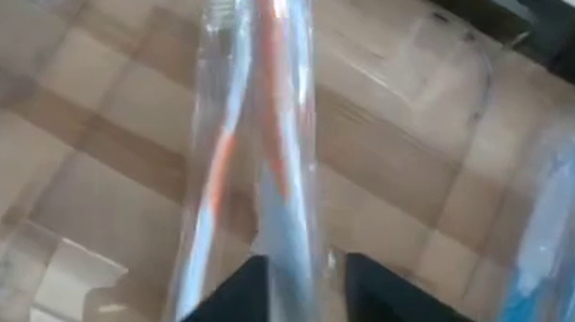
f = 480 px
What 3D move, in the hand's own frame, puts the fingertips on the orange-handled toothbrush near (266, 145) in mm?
Looks like 12mm to the left, 6mm up and 87mm forward.
